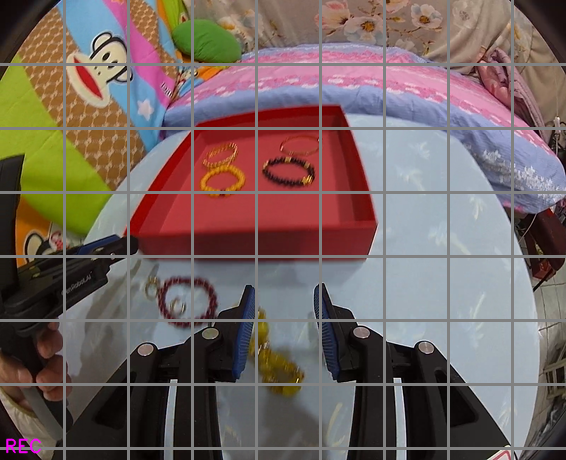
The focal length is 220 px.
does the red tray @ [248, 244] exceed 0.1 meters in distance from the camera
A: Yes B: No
A
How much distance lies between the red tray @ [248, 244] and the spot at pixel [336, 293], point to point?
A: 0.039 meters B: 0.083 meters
B
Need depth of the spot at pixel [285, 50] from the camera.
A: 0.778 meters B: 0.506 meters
A
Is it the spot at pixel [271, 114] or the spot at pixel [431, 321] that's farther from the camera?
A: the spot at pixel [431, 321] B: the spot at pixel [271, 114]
B
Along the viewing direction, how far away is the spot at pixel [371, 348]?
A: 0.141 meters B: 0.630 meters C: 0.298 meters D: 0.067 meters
D
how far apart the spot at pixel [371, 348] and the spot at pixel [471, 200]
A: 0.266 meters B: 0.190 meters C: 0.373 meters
A
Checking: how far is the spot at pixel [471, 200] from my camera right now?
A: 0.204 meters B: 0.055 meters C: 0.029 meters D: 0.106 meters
A
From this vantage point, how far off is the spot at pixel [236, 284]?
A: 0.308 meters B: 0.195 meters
B
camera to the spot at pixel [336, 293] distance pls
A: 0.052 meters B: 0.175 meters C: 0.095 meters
B
